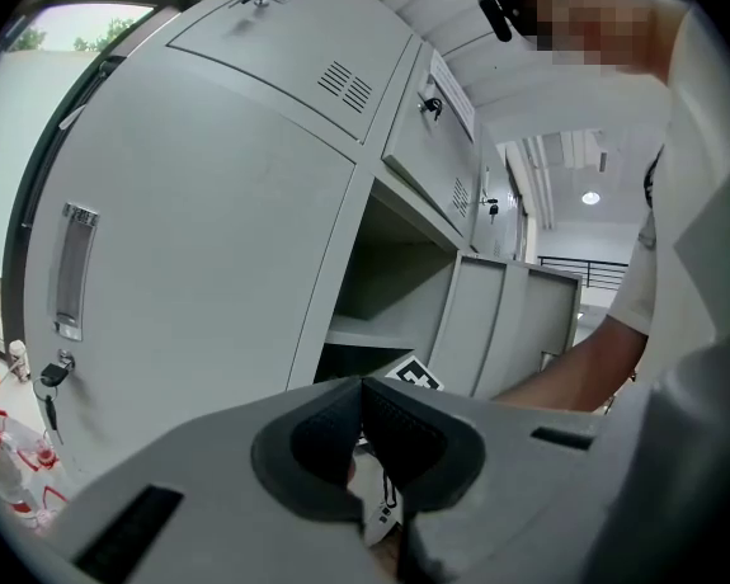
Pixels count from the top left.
nearer the camera, the spot at pixel (399, 207) or the spot at pixel (239, 370):
spot at pixel (239, 370)
camera-to-spot at pixel (494, 166) distance (m):
0.48
Euclidean the spot at pixel (271, 125)–the spot at pixel (494, 166) (m):
0.66
depth reading for the spot at pixel (271, 125) (m):
0.13
the spot at pixel (265, 263) z distance from camera (m):
0.16
lens-to-spot at pixel (508, 319) distance (m):
0.31
spatial distance the spot at pixel (399, 207) to the spot at pixel (265, 263) (m):
0.21
the spot at pixel (518, 208) range from camera (m):
3.98
